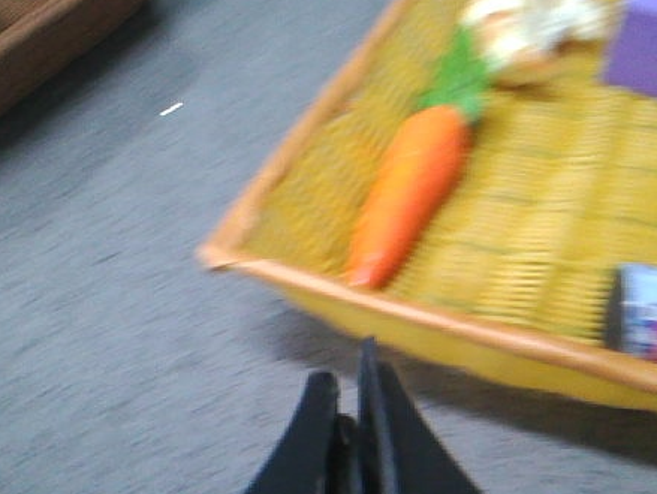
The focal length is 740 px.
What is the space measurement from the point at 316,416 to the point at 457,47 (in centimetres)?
38.5

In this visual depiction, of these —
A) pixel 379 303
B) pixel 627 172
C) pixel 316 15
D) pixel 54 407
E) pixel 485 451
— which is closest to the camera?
pixel 379 303

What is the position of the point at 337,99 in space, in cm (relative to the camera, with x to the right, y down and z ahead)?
(0.5, -8.2, 40.9)

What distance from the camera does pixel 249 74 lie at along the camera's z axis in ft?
1.813

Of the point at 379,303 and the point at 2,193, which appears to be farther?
the point at 2,193

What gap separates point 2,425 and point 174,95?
28.0cm

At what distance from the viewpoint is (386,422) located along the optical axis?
0.306 feet

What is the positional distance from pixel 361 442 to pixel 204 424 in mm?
242

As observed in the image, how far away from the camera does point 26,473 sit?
0.314 m

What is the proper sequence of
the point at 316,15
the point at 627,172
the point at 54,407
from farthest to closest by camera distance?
the point at 316,15, the point at 627,172, the point at 54,407

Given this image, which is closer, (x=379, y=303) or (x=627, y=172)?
(x=379, y=303)

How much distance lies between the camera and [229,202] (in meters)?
0.441

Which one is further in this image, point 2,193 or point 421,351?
point 2,193

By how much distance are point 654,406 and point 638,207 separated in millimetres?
158

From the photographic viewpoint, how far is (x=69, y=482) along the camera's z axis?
310 mm

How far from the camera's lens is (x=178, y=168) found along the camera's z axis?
46.9cm

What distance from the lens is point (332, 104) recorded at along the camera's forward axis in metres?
0.406

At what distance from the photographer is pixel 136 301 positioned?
0.384m

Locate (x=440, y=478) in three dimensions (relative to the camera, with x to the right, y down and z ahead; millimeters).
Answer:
(12, 25, 81)

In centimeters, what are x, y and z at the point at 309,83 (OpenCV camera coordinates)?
(-1.4, -12.1, 54.0)

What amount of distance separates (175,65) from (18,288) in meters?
0.240

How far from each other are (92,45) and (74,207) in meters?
0.195

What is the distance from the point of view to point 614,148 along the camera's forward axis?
1.472 ft
